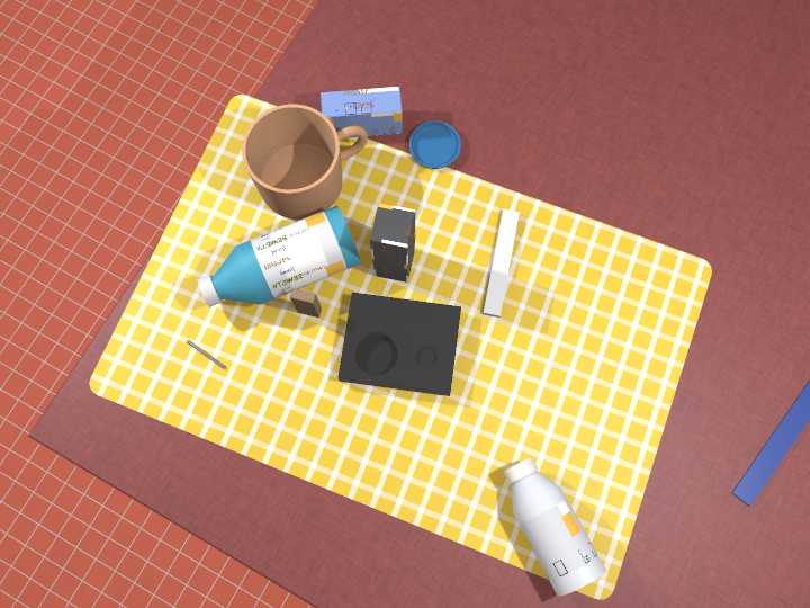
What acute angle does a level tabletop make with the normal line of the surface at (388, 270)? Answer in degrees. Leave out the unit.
0
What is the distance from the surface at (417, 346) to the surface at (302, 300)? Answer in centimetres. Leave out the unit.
12.3
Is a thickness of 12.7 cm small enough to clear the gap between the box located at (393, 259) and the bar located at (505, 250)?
Nope.
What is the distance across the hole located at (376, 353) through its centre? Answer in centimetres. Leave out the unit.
4.4
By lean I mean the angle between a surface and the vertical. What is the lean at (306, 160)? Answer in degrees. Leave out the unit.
90
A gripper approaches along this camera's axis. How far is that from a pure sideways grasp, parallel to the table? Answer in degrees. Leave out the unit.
74
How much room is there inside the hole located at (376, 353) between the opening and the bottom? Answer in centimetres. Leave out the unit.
1.3
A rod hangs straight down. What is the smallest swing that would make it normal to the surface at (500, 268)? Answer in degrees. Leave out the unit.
0
